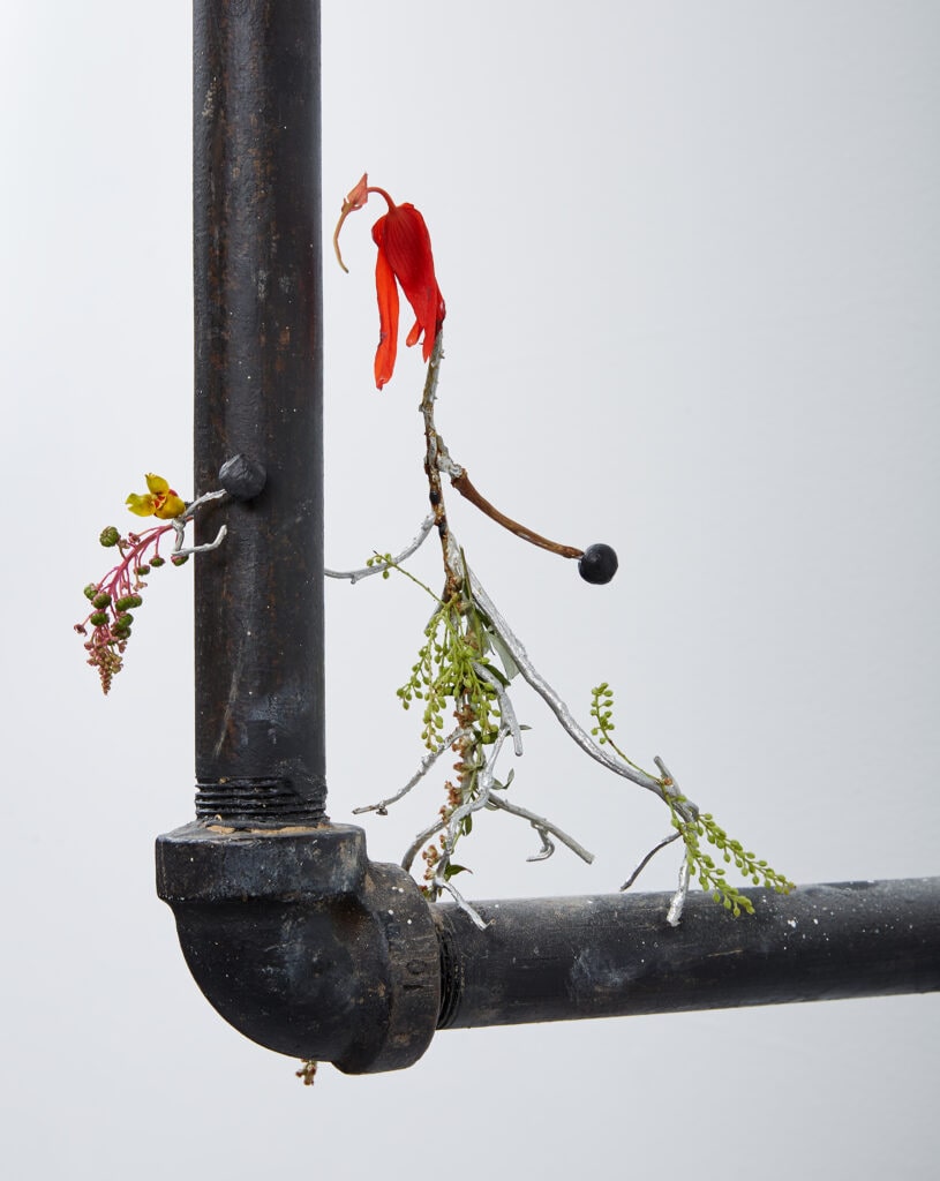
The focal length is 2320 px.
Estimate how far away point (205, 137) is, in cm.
64.0
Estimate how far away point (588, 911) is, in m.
0.679
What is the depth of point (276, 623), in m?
0.627
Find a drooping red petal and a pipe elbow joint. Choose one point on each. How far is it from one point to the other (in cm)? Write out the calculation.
Drooping red petal: pixel (385, 308), depth ≈ 68.6 cm
Pipe elbow joint: pixel (306, 940), depth ≈ 61.5 cm
Gap across the image ≈ 17.7 cm
Depth gap = 68.6 - 61.5 = 7.1 cm
Distance = √(gap across the image² + depth gap²) = √(17.7² + 7.1²) = 19.1 cm
